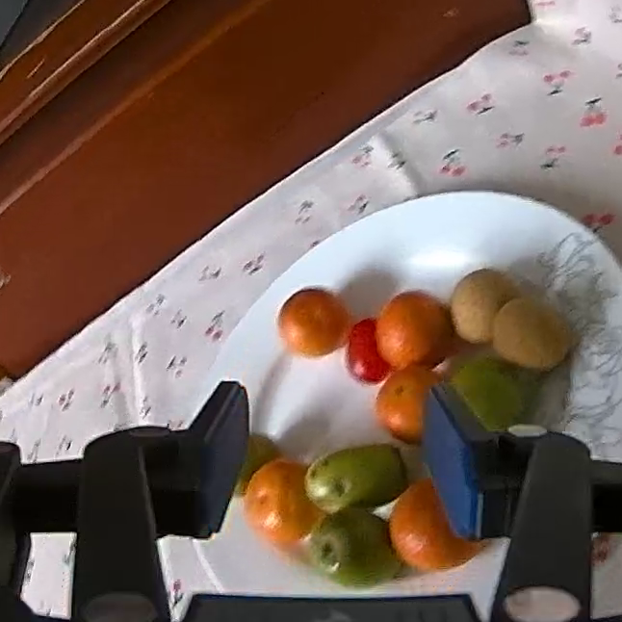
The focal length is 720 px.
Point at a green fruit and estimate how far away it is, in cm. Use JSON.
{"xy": [363, 477], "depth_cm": 24.1}
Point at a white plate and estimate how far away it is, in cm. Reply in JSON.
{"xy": [427, 242], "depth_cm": 32.3}
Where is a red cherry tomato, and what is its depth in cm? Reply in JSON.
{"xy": [363, 359], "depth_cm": 28.9}
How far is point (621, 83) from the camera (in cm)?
32.7
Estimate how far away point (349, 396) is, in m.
0.300
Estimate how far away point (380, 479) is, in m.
0.241
